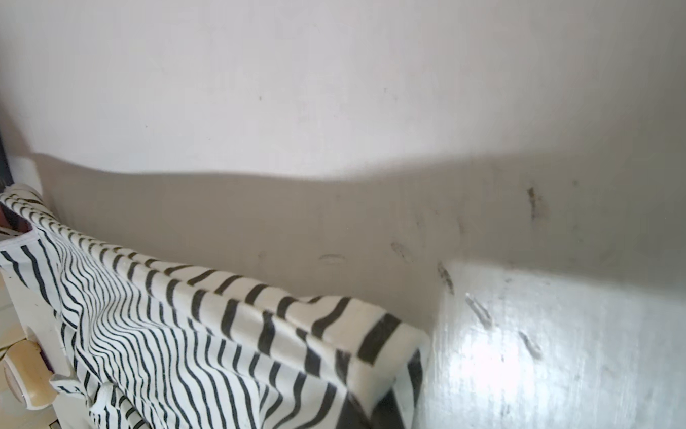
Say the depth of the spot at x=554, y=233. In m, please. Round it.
roughly 0.09 meters

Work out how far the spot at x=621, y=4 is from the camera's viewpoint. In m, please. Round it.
roughly 0.07 meters

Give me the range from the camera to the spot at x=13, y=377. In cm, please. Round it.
roughly 57 centimeters

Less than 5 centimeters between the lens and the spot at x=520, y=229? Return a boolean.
false

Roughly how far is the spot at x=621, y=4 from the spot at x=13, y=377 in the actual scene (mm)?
roughly 814 millimeters

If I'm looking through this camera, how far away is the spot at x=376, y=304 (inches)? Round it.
roughly 5 inches

